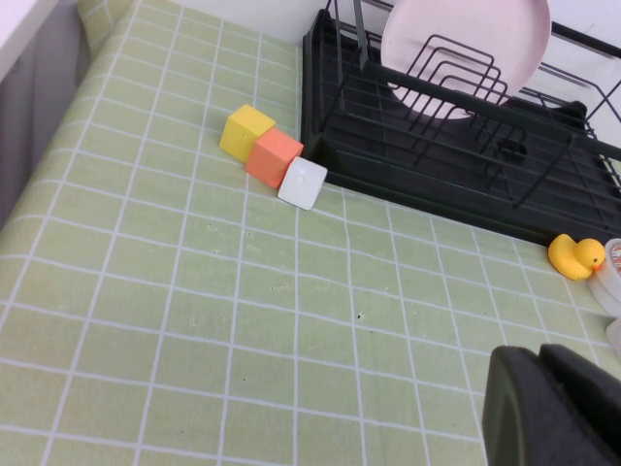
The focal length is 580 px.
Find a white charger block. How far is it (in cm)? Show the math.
Location: (305, 177)
Opposite edges: (293, 204), (311, 162)
Apparent size = sqrt((311 - 293)^2 + (204 - 162)^2) = 46 px
Actual size ≈ 4.1 cm
Depth = focal length * actual size / apparent size = 580 * 4.1 / 46 = 51.7 cm
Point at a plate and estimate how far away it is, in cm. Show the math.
Location: (475, 48)
Opposite edges: (381, 51), (544, 51)
Apparent size = 544 - 381 = 163 px
Actual size ≈ 17.9 cm
Depth = focal length * actual size / apparent size = 580 * 17.9 / 163 = 63.7 cm
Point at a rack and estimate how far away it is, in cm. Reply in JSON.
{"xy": [486, 182], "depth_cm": 64.4}
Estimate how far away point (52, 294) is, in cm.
39.2
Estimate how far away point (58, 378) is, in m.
0.356
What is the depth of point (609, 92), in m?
0.830
